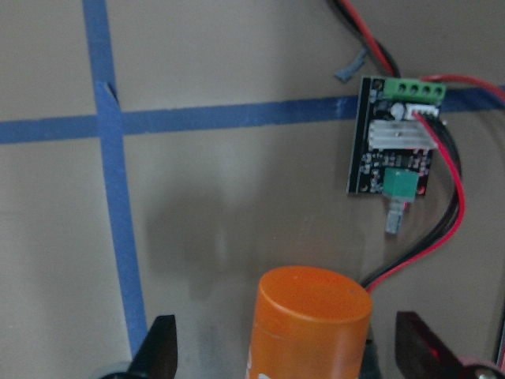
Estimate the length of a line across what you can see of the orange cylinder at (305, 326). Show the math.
Physical size ≈ 4.4 cm
Opposite edges: (254, 319), (366, 335)
Apparent size = √((366 - 254)² + (335 - 319)²) = 113 px
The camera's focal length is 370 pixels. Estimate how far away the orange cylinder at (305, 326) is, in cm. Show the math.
Depth = focal length × physical size / apparent size = 370 × 4.4 / 113 = 14.4 cm
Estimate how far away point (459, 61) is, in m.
0.153
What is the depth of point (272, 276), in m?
0.159
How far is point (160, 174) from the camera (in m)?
0.163
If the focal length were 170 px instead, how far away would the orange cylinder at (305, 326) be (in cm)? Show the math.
Depth = focal length × physical size / apparent size = 170 × 4.4 / 113 = 6.6 cm
